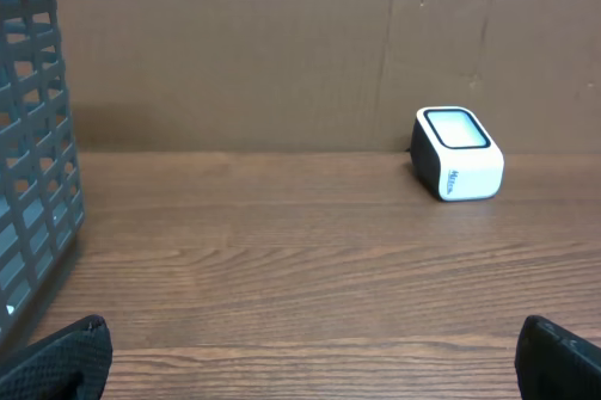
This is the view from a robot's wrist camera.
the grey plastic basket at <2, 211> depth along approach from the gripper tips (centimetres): 15
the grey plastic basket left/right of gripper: left
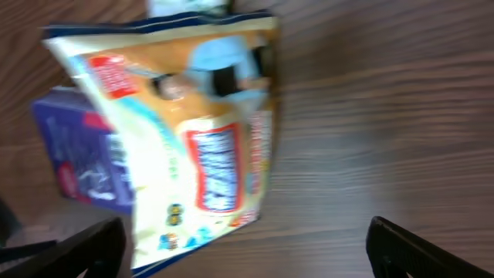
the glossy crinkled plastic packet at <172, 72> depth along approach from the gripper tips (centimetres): 8
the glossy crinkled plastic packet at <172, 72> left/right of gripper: left
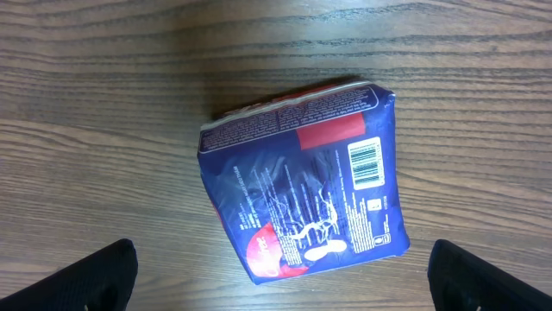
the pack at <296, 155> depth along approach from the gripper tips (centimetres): 7
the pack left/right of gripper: right
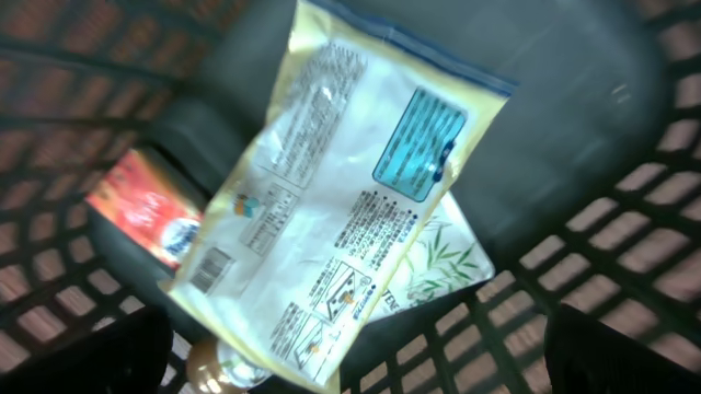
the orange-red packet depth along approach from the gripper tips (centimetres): 13
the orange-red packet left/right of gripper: left
